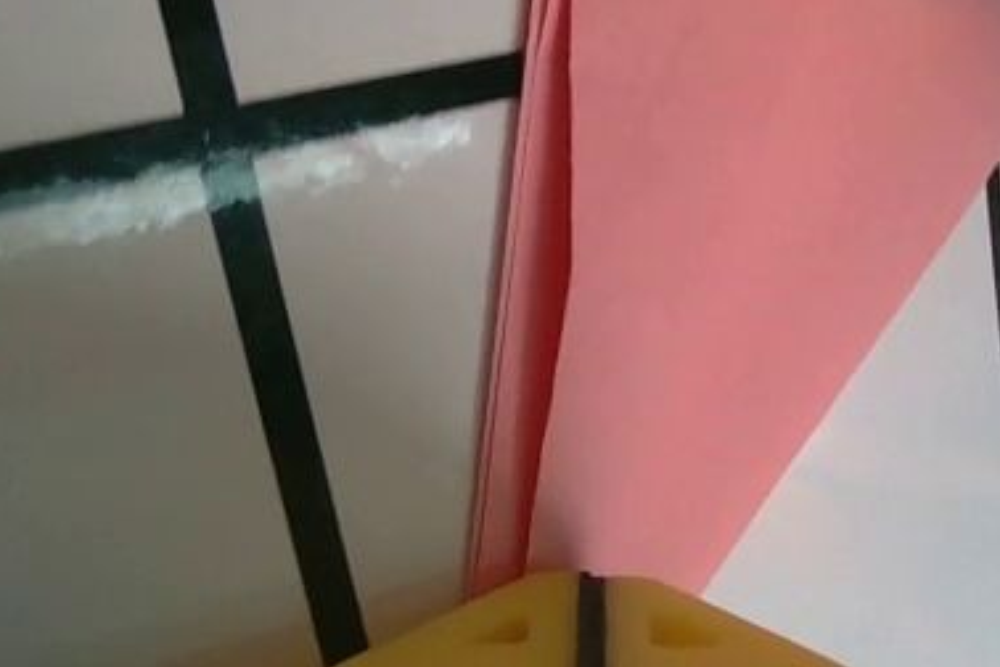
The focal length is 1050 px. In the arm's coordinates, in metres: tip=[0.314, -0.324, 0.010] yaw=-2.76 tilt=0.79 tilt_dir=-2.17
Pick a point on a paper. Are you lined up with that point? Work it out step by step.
Paper: pixel (800, 75)
Going straight down, the gripper lands at: (564, 620)
Error right in the image ≈ 0.032 m
Error up in the image ≈ 0.052 m
Image right, in the arm's axes = (cos(yaw), sin(yaw)) = (cos(-2.76), sin(-2.76)) = (-0.928, -0.372)
Image up, in the arm's axes = (-sin(yaw), cos(yaw)) = (0.372, -0.928)
Move = error right · image right + error up · image up = 0.032 · (-0.928, -0.372) + 0.052 · (0.372, -0.928) = (-0.010, -0.060) m
New position = tip + move = (0.314, -0.324) + (-0.010, -0.060) = (0.304, -0.384) m
Distance to move = √((-0.010)² + (-0.060)²) = 0.061 m
Lined up (within 0.02 m)? 0.061 ≥ 0.02, so no
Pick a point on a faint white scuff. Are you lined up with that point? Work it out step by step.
Faint white scuff: pixel (70, 213)
Going straight down, the gripper lands at: (564, 620)
Error right in the image ≈ -0.042 m
Error up in the image ≈ 0.038 m
Image right, in the arm's axes = (cos(yaw), sin(yaw)) = (cos(-2.76), sin(-2.76)) = (-0.928, -0.372)
Image up, in the arm's axes = (-sin(yaw), cos(yaw)) = (0.372, -0.928)
Move = error right · image right + error up · image up = -0.042 · (-0.928, -0.372) + 0.038 · (0.372, -0.928) = (0.053, -0.020) m
New position = tip + move = (0.314, -0.324) + (0.053, -0.020) = (0.367, -0.344) m
Distance to move = √(0.053² + (-0.020)²) = 0.057 m
Lined up (within 0.02 m)? 0.057 ≥ 0.02, so no
